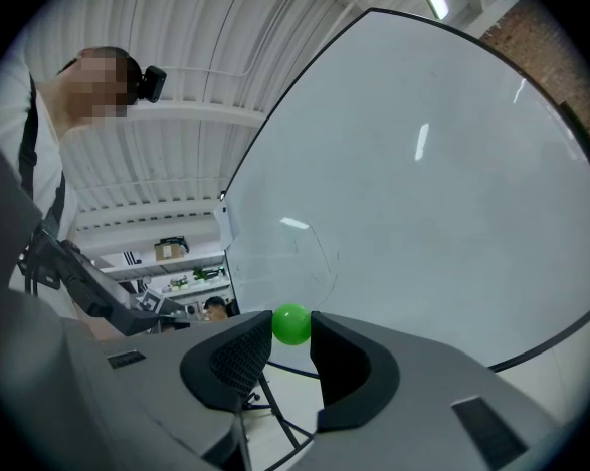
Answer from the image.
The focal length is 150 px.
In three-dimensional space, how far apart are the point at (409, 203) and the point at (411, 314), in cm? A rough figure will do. 20 cm
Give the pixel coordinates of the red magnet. red magnet not found
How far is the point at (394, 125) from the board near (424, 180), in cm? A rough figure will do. 13 cm
